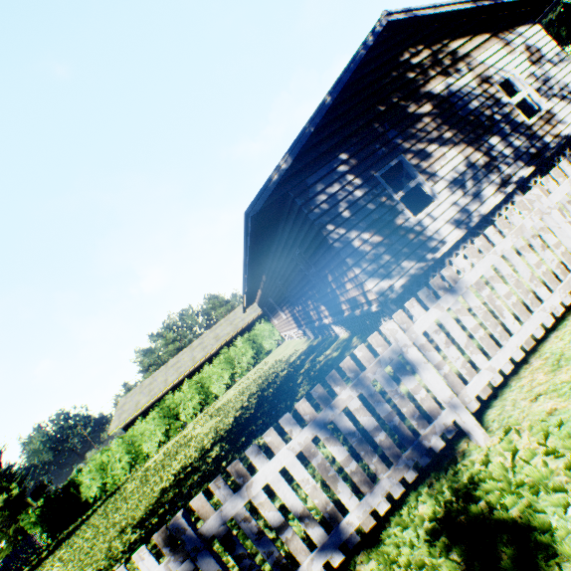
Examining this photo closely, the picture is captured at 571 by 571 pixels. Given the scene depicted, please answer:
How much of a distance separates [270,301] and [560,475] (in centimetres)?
1851

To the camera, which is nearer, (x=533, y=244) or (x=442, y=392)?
(x=442, y=392)

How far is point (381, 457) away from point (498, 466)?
1.55 meters

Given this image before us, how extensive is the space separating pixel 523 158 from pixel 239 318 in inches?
1081

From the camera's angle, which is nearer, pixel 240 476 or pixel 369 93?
pixel 240 476

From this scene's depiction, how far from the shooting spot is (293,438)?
113 inches

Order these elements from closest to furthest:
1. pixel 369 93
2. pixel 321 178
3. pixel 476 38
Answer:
pixel 321 178 < pixel 369 93 < pixel 476 38

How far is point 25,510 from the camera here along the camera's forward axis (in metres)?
24.9

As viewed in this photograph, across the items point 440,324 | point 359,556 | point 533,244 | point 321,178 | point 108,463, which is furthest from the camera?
point 108,463

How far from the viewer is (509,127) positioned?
8.78 metres

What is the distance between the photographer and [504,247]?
137 inches

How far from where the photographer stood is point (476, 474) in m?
2.79

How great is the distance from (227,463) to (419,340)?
726 centimetres

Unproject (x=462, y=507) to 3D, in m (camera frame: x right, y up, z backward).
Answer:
(1.43, -1.79, -2.54)

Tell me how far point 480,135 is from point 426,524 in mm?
9537

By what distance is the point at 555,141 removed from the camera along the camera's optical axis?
29.2ft

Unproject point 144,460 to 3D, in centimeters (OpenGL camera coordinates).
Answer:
(-1085, -1350, -2531)

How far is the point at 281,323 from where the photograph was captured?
23.0 m

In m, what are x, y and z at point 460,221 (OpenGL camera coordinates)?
(4.50, 1.66, -8.00)

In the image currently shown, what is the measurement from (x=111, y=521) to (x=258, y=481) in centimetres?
1480

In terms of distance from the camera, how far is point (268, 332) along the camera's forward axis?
28302mm

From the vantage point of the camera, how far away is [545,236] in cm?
361

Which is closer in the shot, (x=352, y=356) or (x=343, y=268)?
(x=343, y=268)
